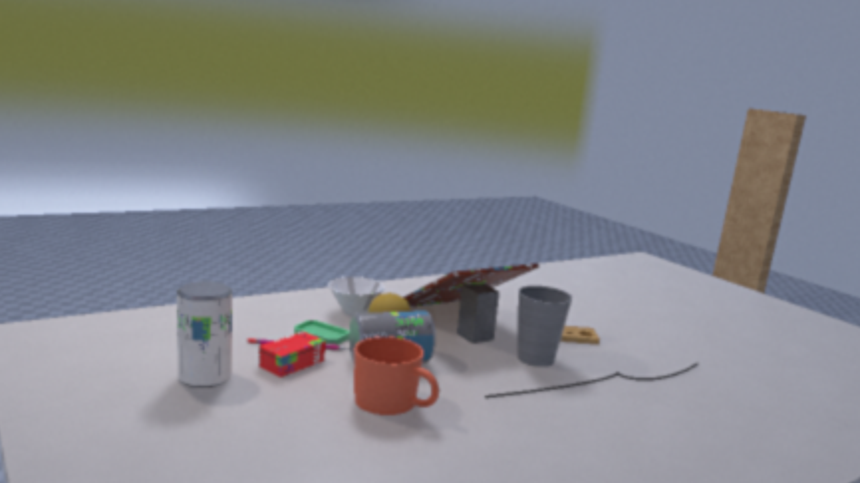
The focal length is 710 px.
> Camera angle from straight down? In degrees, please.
76°.
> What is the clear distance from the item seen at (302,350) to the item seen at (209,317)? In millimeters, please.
39mm.
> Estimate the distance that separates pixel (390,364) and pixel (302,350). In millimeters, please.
171mm.
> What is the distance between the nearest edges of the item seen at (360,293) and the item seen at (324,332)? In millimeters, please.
59mm.
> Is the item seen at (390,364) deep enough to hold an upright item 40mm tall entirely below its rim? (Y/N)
Y.
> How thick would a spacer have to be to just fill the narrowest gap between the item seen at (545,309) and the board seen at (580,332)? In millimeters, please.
59mm.
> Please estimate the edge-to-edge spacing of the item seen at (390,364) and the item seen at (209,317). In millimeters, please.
160mm.
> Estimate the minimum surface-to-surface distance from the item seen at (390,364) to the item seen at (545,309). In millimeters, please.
199mm.
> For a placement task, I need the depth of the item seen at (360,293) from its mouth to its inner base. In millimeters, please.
45mm.
